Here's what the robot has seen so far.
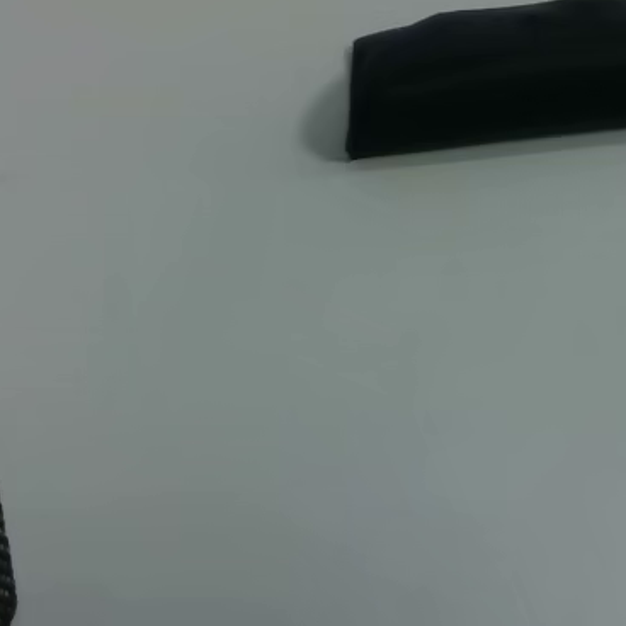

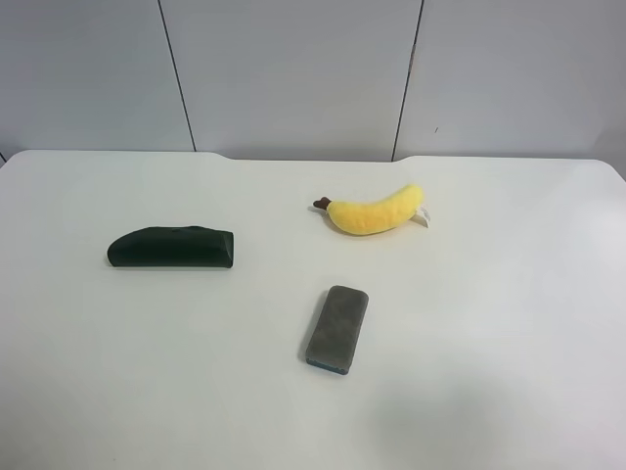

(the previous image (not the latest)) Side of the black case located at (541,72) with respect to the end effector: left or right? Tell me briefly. From what I can see, right.
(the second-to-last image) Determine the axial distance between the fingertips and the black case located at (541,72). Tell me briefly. I'd say 338 millimeters.
